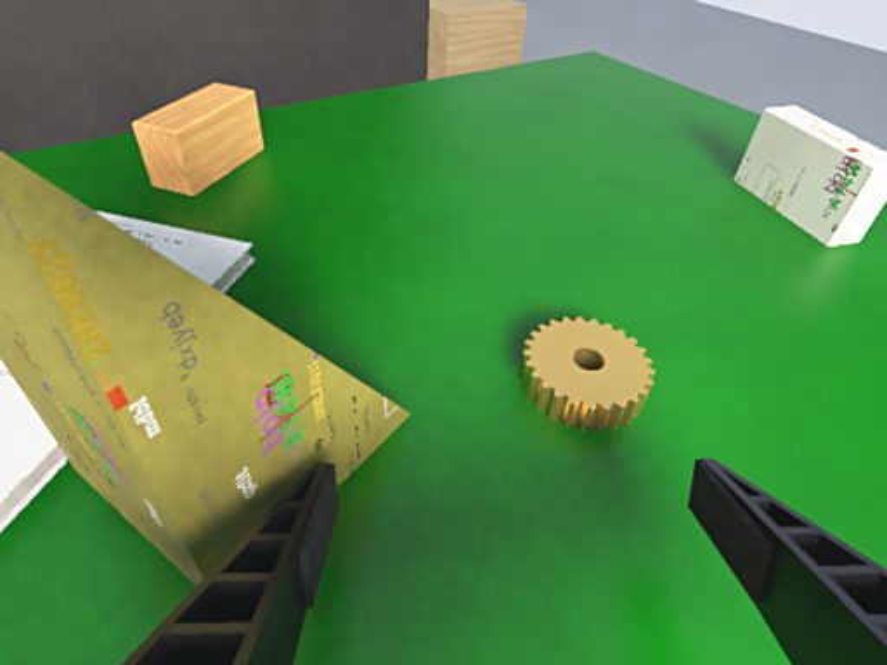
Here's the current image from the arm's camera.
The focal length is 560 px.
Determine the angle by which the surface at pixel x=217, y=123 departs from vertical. 1°
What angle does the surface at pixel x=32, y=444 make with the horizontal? 0°
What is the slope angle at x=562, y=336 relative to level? 0°
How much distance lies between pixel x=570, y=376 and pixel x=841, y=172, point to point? 8 inches
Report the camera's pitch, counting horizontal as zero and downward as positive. 42°
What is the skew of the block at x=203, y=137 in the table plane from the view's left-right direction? 70°
